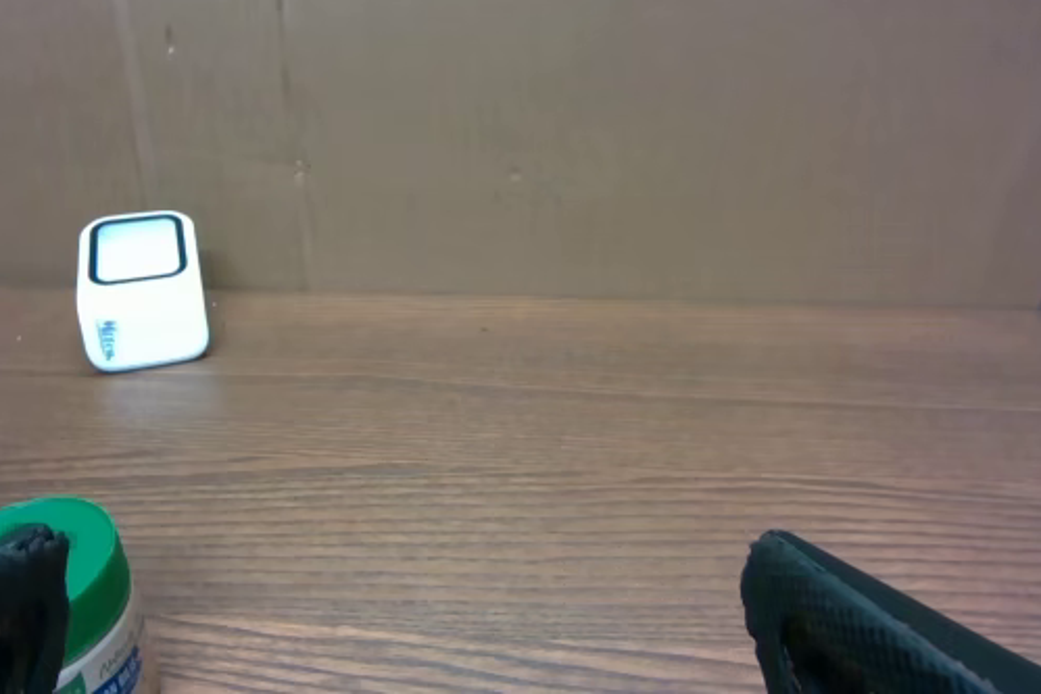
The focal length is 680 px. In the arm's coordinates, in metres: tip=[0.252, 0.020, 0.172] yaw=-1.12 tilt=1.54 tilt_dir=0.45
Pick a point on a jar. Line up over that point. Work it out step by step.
Jar: at (109, 661)
Spot straight below the gripper: below the picture
Error right in the picture ≈ -0.111 m
Error up in the picture ≈ 0.086 m
Picture right, in the arm's axes = (cos(yaw), sin(yaw)) = (cos(-1.12), sin(-1.12)) = (0.436, -0.900)
Picture up, in the arm's axes = (-sin(yaw), cos(yaw)) = (0.900, 0.436)
Move = error right · picture right + error up · picture up = -0.111 · (0.436, -0.900) + 0.086 · (0.900, 0.436) = (0.029, 0.137) m
Target = tip + move = (0.252, 0.020) + (0.029, 0.137) = (0.281, 0.157) m
Distance to move = √(0.029² + 0.137²) = 0.140 m
Lined up already (within 0.02 m)? 0.140 ≥ 0.02, so no
